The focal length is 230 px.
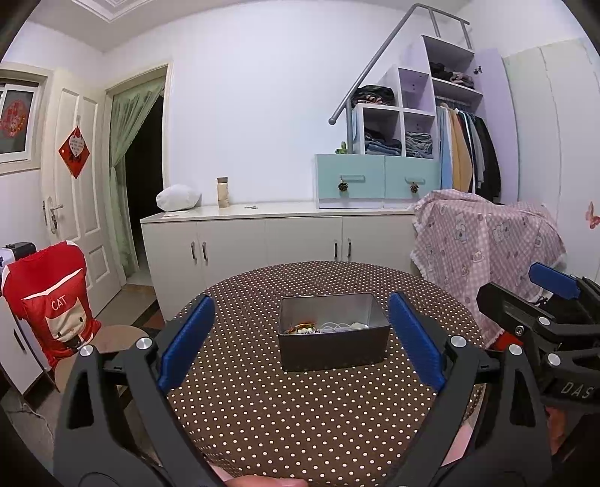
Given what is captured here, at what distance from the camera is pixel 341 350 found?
258mm

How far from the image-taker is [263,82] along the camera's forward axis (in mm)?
1358

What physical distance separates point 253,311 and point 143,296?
1.869 m

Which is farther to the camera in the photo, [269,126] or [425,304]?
[269,126]

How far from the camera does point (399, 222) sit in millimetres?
1120

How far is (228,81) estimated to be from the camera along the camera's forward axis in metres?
1.351

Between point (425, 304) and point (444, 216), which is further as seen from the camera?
point (444, 216)

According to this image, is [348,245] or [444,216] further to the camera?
[348,245]

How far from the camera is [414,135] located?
1171mm

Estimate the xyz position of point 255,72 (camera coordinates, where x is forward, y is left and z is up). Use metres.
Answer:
(1.337, 0.327, 1.136)

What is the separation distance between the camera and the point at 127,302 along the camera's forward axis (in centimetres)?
153.7

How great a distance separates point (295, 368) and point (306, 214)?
88.6 centimetres

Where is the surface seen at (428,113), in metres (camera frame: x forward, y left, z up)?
(1.084, -0.745, 0.699)

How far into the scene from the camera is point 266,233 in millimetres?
1127

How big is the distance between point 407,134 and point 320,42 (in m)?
0.955

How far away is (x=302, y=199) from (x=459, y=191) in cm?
100.0

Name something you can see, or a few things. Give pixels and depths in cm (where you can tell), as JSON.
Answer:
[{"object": "grey tin", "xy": [334, 347], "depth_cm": 25.6}, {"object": "round desk", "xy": [263, 412], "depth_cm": 19.7}, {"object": "jewelry", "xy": [323, 328]}]

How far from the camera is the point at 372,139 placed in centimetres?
113.8
